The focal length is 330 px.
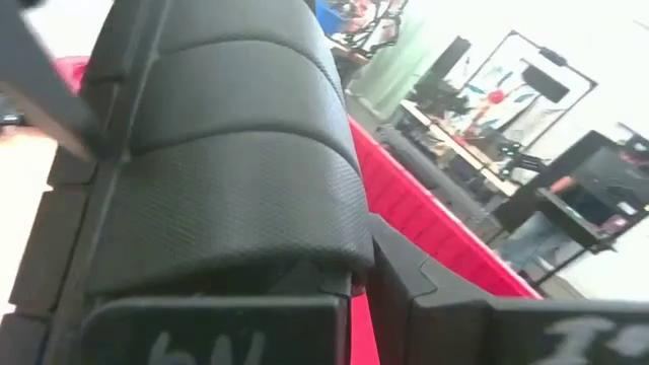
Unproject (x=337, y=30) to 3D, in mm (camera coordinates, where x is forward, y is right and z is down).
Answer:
(3604, 146, -1665)

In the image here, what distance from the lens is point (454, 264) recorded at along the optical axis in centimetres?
53.2

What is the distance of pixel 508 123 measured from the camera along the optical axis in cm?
325.7

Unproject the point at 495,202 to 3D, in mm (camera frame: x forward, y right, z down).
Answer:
(2808, 1468, 167)

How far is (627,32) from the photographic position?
285.6 cm

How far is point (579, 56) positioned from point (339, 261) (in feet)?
13.00

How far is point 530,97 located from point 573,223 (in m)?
1.28

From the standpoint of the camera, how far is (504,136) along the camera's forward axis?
326.6 cm

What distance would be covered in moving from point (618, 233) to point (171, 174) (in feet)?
10.68

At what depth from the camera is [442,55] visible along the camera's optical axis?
3671 mm

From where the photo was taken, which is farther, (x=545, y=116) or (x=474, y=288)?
(x=545, y=116)

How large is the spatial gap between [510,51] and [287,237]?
3.95 metres

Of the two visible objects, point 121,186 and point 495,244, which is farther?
point 495,244

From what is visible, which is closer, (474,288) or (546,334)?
(546,334)

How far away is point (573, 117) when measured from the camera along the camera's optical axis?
9.976 ft

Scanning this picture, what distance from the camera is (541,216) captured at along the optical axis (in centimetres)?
296.2

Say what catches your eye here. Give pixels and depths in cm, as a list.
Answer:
- wide strap (233, 152): 7.6 cm

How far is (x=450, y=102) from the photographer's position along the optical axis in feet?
11.46
